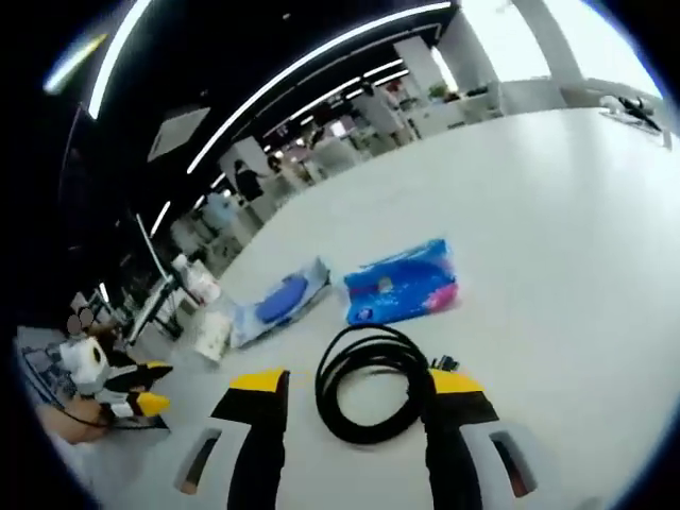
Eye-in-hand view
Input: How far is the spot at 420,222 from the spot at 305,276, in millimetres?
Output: 214 mm
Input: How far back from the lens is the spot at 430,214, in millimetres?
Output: 352 mm
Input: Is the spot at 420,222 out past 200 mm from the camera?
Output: yep
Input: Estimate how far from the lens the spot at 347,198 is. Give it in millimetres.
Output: 660 mm
